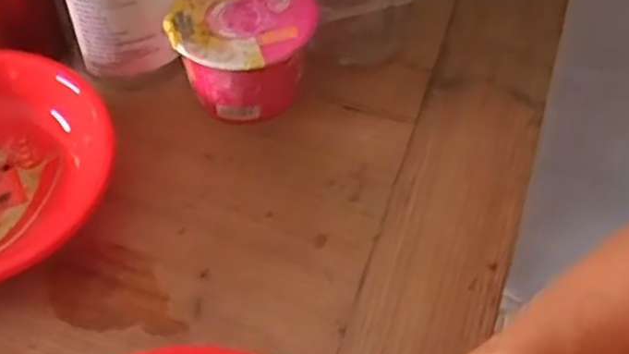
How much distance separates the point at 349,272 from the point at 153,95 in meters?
0.199

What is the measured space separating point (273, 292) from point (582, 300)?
0.637 feet

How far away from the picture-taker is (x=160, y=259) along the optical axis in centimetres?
46.5

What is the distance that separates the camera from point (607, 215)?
93.8cm

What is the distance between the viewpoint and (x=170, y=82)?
0.546 metres

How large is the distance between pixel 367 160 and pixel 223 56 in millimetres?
122

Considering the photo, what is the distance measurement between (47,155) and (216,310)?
0.167 meters

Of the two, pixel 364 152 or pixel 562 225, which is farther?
pixel 562 225

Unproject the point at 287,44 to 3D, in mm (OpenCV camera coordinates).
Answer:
(-18, -85, 491)

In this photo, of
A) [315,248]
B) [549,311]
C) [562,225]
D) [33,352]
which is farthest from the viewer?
[562,225]

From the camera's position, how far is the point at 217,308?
17.72 inches

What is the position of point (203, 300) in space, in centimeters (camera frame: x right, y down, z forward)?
(-6.9, 7.7, 45.2)

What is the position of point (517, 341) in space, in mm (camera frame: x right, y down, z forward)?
(85, 70, 321)

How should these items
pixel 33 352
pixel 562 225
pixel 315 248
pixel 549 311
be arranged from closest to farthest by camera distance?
pixel 549 311, pixel 33 352, pixel 315 248, pixel 562 225

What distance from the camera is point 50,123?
501 millimetres

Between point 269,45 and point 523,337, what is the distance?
0.844ft

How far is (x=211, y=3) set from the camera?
20.31 inches

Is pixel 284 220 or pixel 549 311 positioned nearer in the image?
pixel 549 311

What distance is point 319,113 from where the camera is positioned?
1.764ft

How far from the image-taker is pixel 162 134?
1.722ft

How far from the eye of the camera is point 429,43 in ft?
1.946

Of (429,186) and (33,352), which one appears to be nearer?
(33,352)

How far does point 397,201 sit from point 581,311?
0.198 metres
